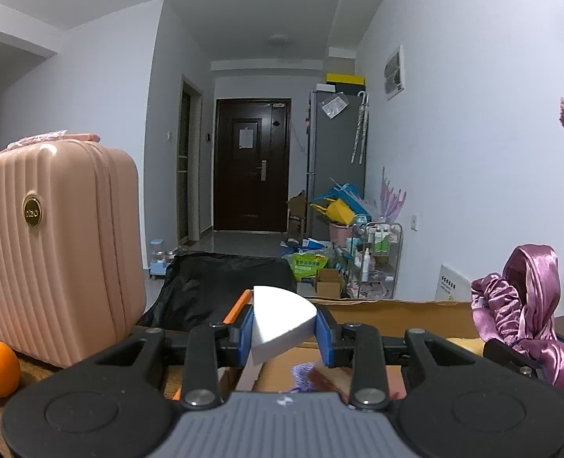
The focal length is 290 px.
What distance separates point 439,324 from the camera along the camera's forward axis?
0.30 metres

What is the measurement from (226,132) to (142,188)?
2389 millimetres

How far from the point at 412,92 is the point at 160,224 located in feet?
8.20

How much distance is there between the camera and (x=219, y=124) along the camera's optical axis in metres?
4.36

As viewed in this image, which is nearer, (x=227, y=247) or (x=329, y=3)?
(x=329, y=3)

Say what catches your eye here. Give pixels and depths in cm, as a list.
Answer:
- pink suitcase (50, 249): 18.7 cm

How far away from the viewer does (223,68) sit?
12.901ft

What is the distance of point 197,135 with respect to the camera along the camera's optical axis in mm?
3660

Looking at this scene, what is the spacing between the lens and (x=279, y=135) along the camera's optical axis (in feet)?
14.41

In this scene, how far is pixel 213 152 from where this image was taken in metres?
4.39

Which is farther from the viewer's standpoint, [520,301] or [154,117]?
[154,117]

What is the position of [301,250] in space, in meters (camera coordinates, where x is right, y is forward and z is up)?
(0.181, 2.663, -0.194)

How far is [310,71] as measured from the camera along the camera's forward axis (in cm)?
395.5

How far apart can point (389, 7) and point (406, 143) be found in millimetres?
1222

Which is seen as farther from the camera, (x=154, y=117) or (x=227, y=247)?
(x=227, y=247)

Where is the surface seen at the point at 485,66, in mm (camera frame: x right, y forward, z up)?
(769, 779, 633)

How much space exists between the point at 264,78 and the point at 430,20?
11.289 feet

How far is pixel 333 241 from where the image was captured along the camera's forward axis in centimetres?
257.2
